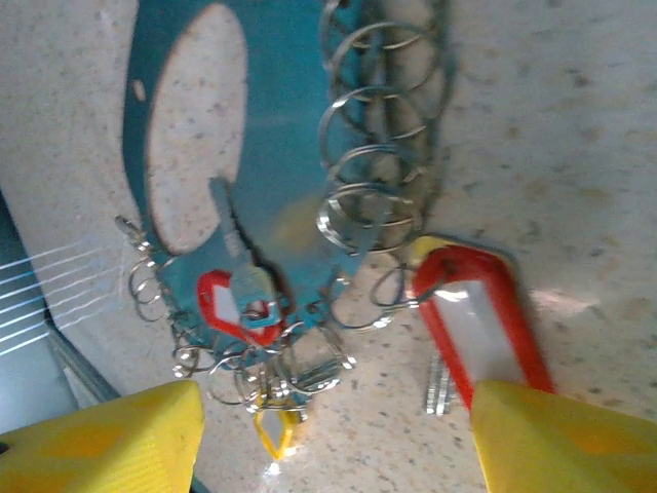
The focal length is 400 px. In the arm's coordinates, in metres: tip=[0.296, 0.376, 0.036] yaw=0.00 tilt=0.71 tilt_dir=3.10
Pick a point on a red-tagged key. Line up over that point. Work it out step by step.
Red-tagged key: at (473, 318)
Spot straight below the gripper: (396, 346)
Error right in the image: about 0.021 m
Error up in the image: about 0.019 m
Image right, in the arm's axes = (cos(yaw), sin(yaw)) = (cos(0.00), sin(0.00)) = (1.000, 0.000)
Image up, in the arm's axes = (-sin(yaw), cos(yaw)) = (0.000, 1.000)
Move = error right * image right + error up * image up = 0.021 * (1.000, 0.000) + 0.019 * (0.000, 1.000) = (0.021, 0.019) m
Target = tip + move = (0.296, 0.376) + (0.021, 0.019) = (0.317, 0.395) m
Length of the move = sqrt(0.021^2 + 0.019^2) = 0.028 m
Already lined up (within 0.02 m)? 0.028 >= 0.02, so no
